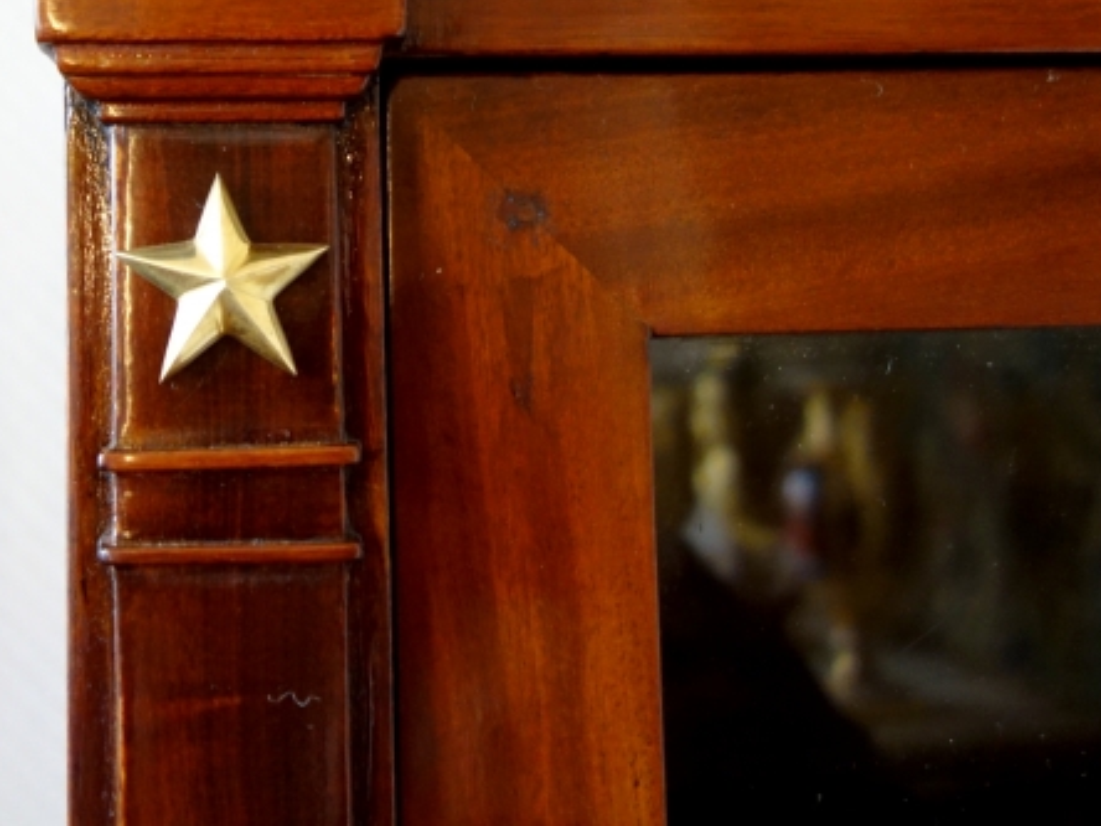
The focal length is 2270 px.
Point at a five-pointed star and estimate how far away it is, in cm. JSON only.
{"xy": [221, 286], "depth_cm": 42.4}
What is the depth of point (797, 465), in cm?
46.4
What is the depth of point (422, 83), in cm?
45.6
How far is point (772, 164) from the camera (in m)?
0.46
